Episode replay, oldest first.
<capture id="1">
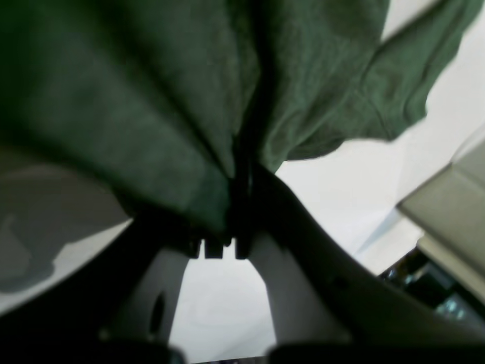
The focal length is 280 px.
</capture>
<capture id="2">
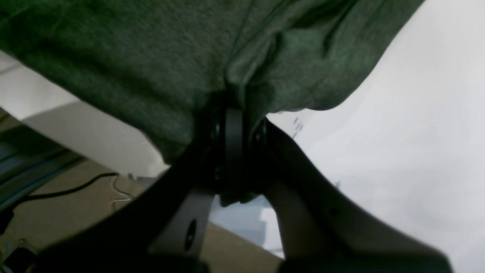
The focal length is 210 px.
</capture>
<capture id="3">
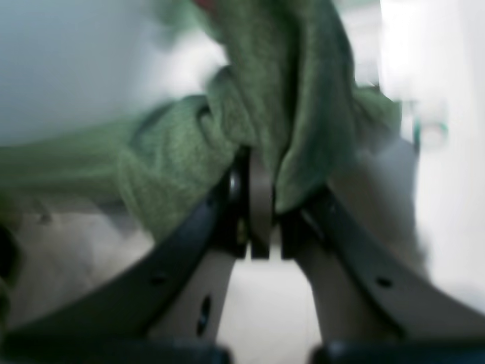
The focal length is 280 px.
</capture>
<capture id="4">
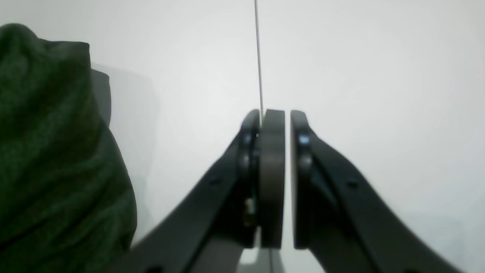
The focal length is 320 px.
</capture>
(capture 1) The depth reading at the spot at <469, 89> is 29.6 centimeters.
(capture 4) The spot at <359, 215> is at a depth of 6.7 centimeters.
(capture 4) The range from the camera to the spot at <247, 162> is 9.2 centimeters.
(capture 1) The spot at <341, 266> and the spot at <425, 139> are 31.9 centimeters apart.
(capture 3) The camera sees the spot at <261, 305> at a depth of 49.3 centimeters.
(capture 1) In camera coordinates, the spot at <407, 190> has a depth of 43.7 centimeters.
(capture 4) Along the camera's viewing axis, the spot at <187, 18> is 20.9 centimeters out.
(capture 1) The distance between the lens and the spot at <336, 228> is 35.1 centimeters.
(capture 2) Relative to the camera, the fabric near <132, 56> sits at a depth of 13.2 centimeters.
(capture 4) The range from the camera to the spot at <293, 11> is 21.6 centimeters.
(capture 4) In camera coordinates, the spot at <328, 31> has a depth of 21.7 centimeters.
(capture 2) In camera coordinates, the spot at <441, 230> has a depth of 19.0 centimeters.
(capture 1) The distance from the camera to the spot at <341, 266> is 6.2 centimeters.
